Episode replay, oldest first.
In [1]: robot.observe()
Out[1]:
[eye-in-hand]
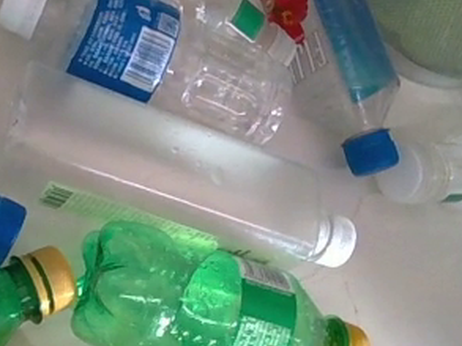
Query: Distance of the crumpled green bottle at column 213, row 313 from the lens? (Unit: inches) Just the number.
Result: 11.3
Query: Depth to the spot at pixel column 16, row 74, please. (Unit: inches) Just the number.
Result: 13.0
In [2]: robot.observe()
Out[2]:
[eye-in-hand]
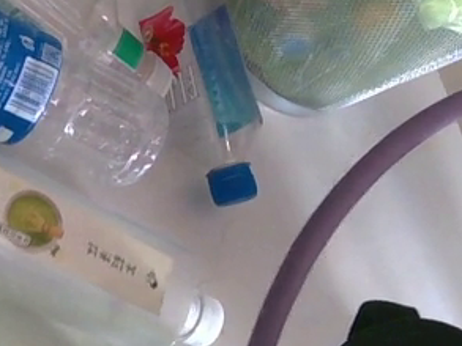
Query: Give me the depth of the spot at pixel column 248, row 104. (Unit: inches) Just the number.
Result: 17.0
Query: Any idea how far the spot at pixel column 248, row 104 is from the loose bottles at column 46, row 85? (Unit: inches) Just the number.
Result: 6.5
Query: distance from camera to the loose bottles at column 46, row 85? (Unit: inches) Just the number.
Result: 11.9
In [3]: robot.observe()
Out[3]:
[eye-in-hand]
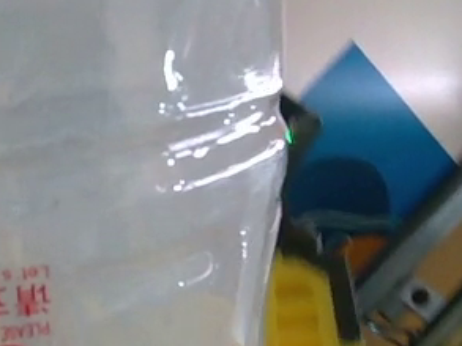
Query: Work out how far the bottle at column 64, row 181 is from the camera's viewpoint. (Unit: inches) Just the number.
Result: 2.5
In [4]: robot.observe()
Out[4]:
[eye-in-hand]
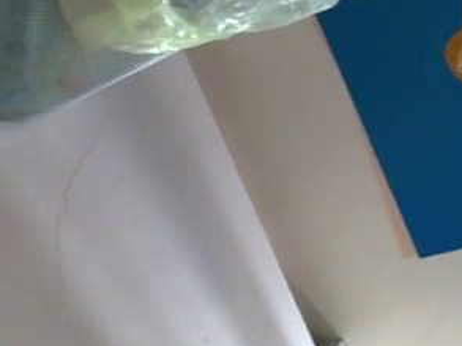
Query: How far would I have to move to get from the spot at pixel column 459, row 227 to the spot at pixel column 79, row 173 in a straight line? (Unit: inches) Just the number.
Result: 16.7
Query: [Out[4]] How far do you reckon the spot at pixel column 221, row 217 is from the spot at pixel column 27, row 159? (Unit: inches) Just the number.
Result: 10.0
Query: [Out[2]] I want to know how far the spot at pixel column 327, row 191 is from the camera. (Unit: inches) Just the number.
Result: 21.4
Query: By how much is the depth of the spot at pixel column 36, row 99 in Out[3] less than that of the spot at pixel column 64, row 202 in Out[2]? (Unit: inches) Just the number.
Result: 9.1
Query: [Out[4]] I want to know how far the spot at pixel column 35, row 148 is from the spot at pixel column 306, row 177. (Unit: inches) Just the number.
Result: 15.2
